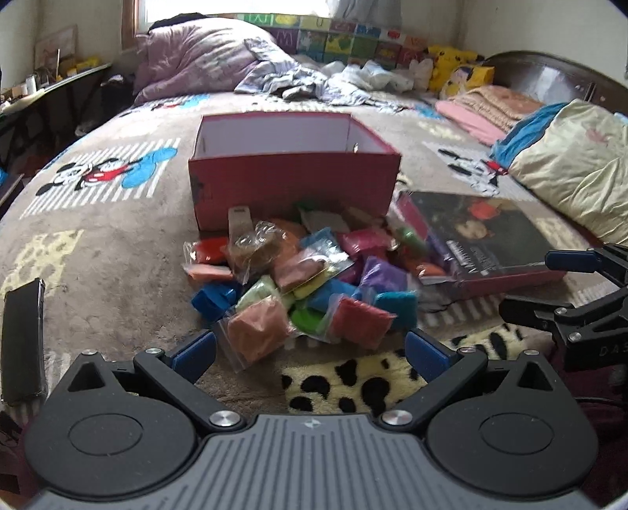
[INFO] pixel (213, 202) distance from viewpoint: 35.3 cm
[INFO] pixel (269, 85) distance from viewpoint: 105.0 cm
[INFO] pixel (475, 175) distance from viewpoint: 64.7 cm
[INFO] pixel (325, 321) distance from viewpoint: 26.5 cm
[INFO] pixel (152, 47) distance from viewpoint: 95.5 cm
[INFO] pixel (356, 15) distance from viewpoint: 132.1 cm
